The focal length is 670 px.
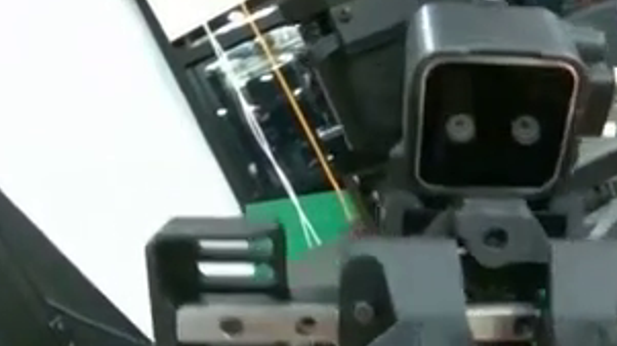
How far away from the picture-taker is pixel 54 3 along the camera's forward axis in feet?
12.120

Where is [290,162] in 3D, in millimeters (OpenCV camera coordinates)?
(-83, -51, 3806)

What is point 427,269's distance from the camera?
0.161 metres

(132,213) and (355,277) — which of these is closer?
(355,277)

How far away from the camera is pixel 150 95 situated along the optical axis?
390.9 cm

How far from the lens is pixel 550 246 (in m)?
0.166

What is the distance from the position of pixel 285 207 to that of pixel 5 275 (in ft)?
10.577

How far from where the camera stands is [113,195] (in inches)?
146.07

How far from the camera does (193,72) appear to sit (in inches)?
154.46

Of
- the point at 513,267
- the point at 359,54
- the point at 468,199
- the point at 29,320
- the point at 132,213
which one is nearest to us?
the point at 513,267

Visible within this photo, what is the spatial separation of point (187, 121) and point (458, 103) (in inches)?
152.80

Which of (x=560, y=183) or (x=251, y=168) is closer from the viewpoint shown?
(x=560, y=183)

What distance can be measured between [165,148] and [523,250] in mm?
3804

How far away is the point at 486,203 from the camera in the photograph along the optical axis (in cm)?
19.7

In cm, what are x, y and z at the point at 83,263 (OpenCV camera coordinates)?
(-108.9, 45.9, 357.8)

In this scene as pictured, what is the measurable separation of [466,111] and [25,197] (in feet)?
11.663

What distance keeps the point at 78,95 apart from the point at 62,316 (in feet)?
10.479

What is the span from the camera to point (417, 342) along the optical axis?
0.306 feet

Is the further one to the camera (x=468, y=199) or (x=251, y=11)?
(x=251, y=11)

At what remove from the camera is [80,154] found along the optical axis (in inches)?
143.76

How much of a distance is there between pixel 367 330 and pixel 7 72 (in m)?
3.641

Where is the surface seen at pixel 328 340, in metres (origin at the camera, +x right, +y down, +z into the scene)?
(0.006, 0.048, 0.188)

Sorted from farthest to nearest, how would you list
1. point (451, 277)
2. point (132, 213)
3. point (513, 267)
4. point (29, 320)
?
1. point (132, 213)
2. point (29, 320)
3. point (513, 267)
4. point (451, 277)
